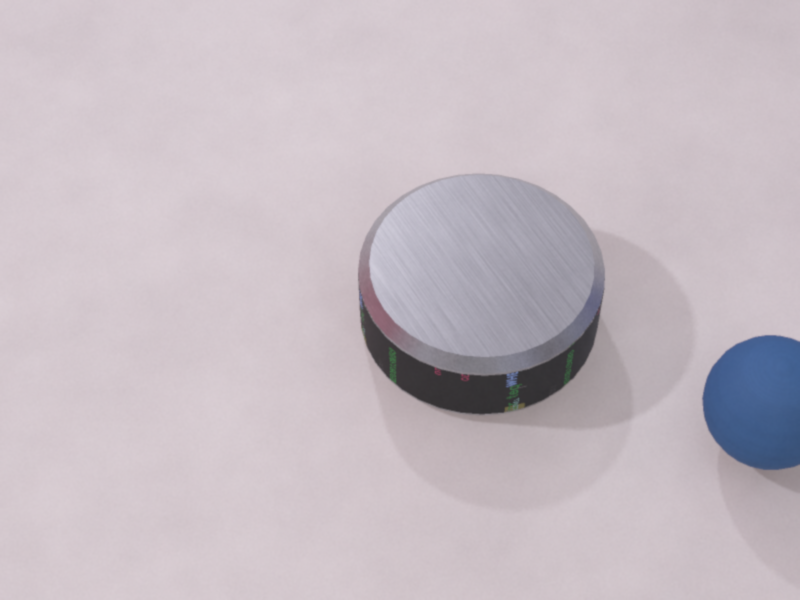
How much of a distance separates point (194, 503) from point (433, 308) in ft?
0.34

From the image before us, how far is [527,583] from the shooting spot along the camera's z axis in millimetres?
512

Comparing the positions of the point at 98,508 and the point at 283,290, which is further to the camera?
the point at 283,290

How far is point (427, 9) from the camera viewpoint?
2.164 ft

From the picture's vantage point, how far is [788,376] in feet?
1.65

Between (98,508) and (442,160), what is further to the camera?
(442,160)

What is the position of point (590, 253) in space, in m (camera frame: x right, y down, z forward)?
(0.065, -0.016, 0.544)

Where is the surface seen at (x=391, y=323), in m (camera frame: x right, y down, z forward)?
(-0.003, 0.008, 0.529)

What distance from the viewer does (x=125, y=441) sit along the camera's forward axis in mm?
543

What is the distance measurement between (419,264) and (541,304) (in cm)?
4.4

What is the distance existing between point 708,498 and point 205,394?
0.577ft

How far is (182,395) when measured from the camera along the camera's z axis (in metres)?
0.55

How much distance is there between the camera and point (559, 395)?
552 mm

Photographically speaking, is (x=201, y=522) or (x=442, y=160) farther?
(x=442, y=160)

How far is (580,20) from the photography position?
2.150 ft

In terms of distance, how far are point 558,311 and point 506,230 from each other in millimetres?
38

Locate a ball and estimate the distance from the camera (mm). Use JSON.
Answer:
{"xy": [756, 402], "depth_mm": 504}

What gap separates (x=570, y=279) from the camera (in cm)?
53.8
